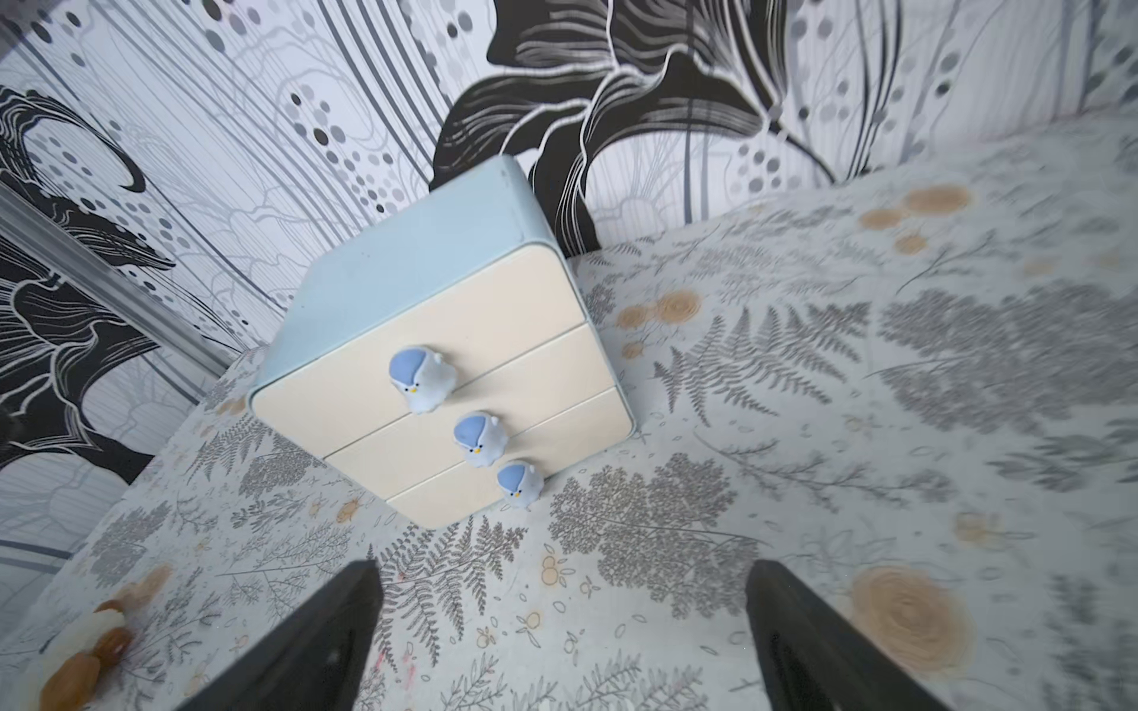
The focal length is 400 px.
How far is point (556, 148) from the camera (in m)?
0.409
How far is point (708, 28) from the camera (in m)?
0.330
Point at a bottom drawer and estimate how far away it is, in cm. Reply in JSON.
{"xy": [594, 423], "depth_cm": 26.4}
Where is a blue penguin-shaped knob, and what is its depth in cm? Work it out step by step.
Location: (424, 376)
Endpoints: (396, 353), (443, 400)
Apparent size = sqrt((443 - 396)^2 + (400 - 353)^2) = 66 px
Actual size ≈ 2.9 cm
Depth = focal length * actual size / apparent size = 400 * 2.9 / 66 = 17.6 cm
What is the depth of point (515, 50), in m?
0.358
